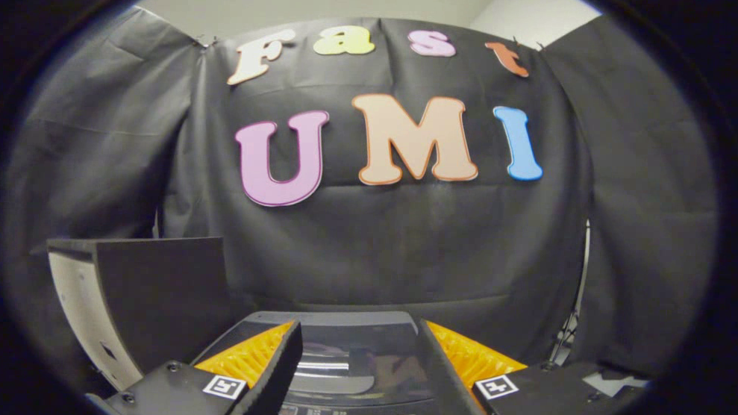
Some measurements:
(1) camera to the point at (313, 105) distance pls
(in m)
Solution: 0.658
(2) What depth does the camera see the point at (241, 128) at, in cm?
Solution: 68.2
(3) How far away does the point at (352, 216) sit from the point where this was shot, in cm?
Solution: 63.6
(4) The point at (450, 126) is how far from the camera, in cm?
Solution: 64.4
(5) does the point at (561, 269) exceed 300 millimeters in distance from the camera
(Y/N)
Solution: Y
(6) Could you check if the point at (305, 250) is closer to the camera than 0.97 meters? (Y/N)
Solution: Y
